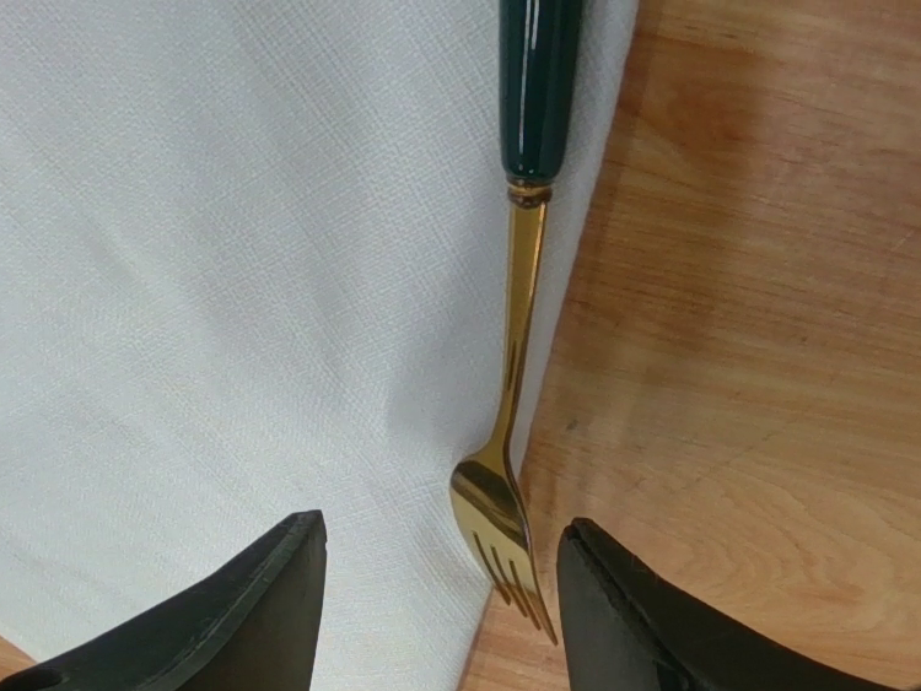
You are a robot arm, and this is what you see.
How far should you strafe to line up with the fork @ <517, 350>? [metres]
=> Around 0.016 meters to the right.
How far to go forward till I'm level with the fork @ <517, 350>? [metres]
=> The fork @ <517, 350>: 0.030 meters.
